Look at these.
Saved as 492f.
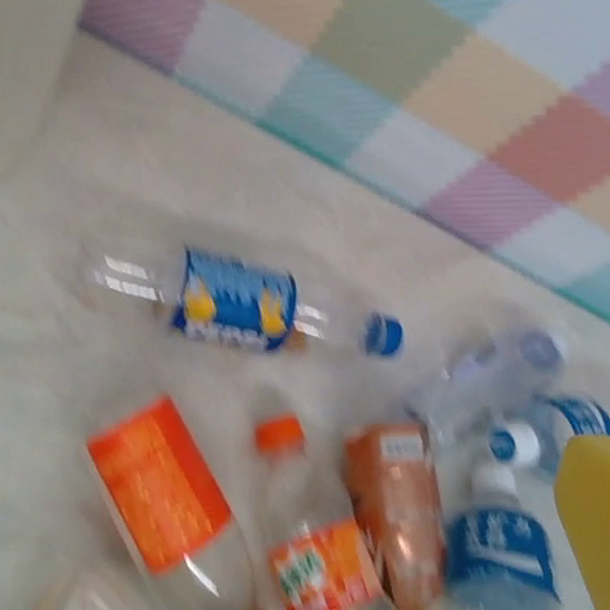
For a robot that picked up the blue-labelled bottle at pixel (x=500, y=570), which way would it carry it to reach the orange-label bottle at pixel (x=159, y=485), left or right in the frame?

Left.

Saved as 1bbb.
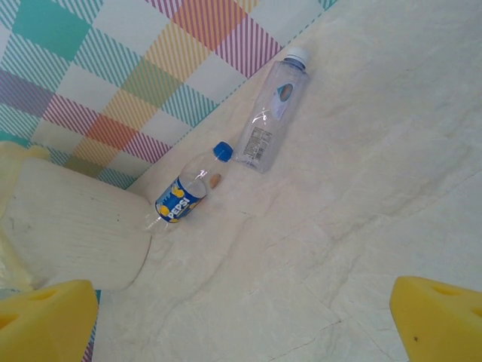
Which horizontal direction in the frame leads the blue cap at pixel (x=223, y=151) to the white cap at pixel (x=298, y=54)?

Right.

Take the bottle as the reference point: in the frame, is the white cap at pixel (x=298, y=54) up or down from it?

Up.

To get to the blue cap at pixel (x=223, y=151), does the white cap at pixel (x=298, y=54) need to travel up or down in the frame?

Down.

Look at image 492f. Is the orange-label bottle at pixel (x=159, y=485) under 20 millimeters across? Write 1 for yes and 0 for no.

0

